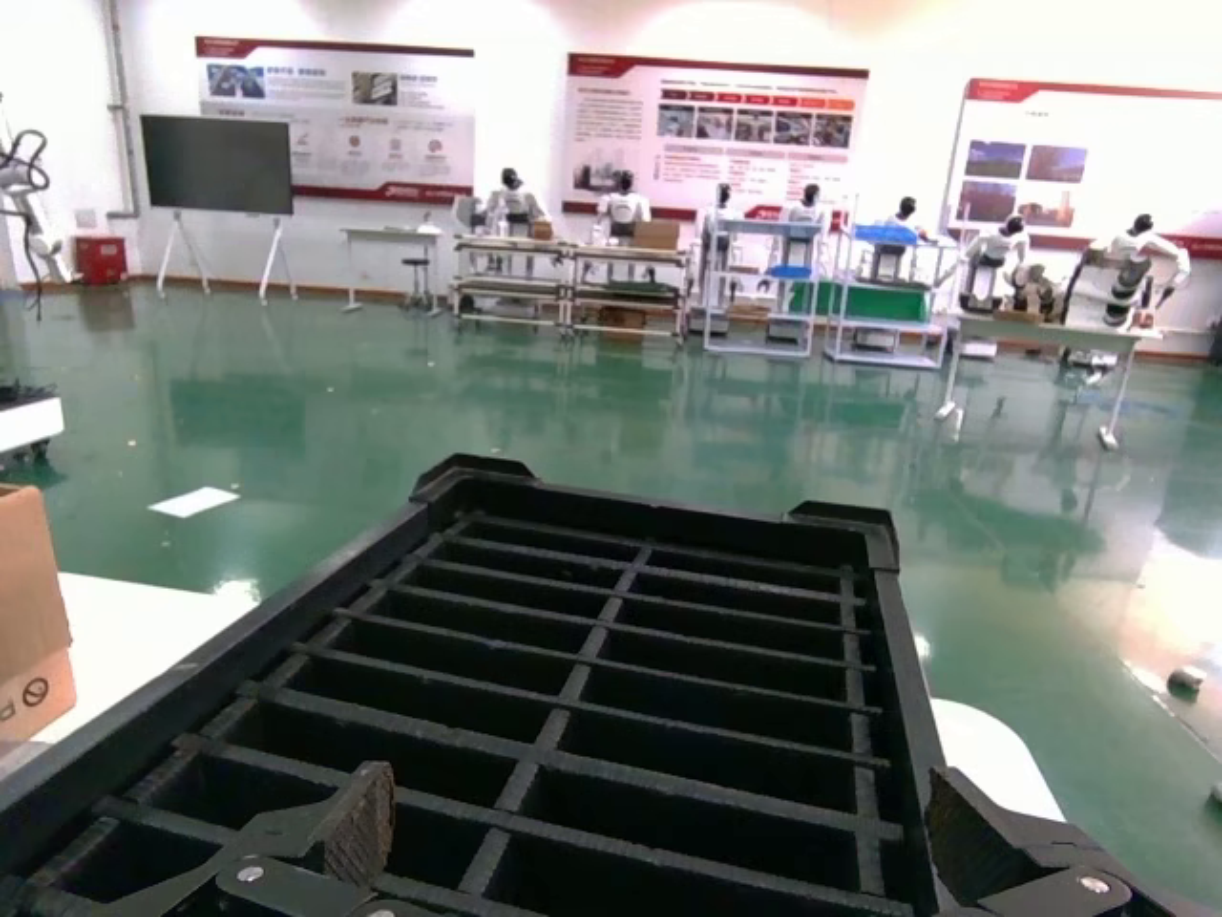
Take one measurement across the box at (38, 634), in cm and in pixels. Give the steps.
Real size ~ 16.5 cm
Edges: (38, 491), (38, 732)
Size in pixels = 732 - 491 = 241 px
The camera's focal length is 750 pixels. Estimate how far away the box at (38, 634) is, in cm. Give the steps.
Distance from the camera = focal length * real size / size in pixels = 750 * 16.5 / 241 = 51.3 cm
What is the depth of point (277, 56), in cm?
644.9
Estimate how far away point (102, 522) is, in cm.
251.4
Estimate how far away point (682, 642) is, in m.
0.42
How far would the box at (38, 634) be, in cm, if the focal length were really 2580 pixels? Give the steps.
Distance from the camera = focal length * real size / size in pixels = 2580 * 16.5 / 241 = 176.6 cm
